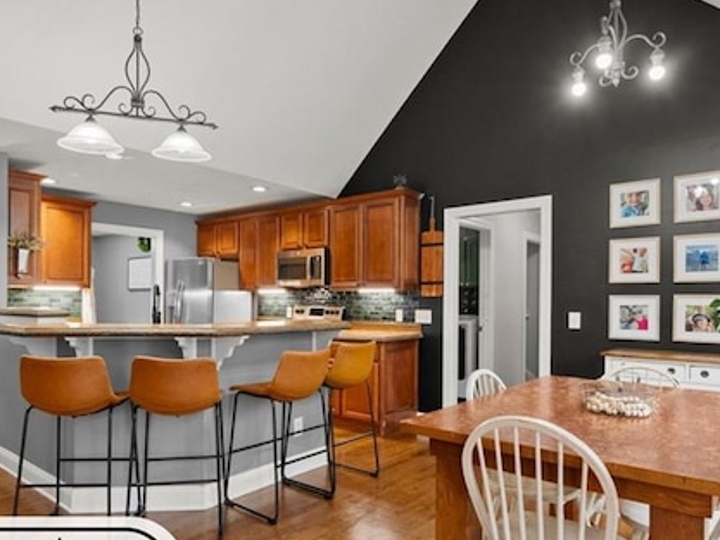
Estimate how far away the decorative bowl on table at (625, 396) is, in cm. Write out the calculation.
Endpoints: (583, 396), (657, 402)
Actual size ≈ 31.3 cm
Size in pixels = √((657 - 583)² + (402 - 396)²) = 74 px
Focal length ≈ 540 px
Distance = focal length × actual size / size in pixels = 540 × 31.3 / 74 = 228.4 cm
